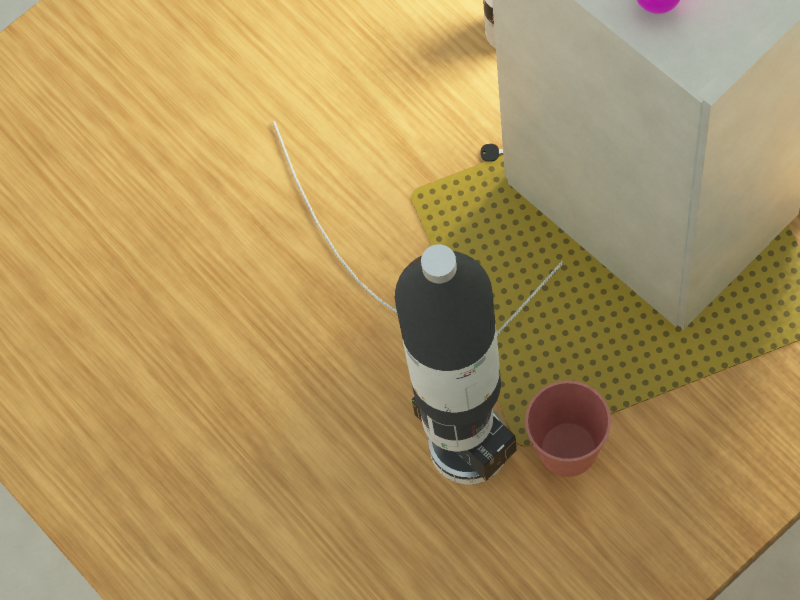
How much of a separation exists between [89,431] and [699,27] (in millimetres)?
856

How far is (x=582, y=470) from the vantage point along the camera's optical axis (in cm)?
230.6

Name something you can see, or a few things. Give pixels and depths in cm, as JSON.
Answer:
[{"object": "key", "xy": [490, 152], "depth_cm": 247.4}]

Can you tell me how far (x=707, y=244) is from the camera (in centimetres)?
220.6

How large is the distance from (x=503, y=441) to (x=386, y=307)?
0.244m

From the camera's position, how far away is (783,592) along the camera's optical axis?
10.101 feet

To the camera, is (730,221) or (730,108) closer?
(730,108)

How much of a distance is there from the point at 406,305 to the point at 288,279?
1.710 feet

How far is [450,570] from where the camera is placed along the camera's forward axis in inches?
90.52

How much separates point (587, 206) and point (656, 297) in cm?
13.2

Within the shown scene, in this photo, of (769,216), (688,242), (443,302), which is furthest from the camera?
(769,216)

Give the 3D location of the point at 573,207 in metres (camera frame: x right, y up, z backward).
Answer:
(0.187, 0.100, -2.350)

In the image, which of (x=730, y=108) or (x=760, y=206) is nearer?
(x=730, y=108)

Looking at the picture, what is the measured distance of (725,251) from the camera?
2283mm

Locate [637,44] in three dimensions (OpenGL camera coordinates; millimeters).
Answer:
(209, 225, -1918)

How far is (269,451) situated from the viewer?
7.758 ft

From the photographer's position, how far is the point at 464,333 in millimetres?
1936

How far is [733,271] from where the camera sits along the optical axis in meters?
2.371
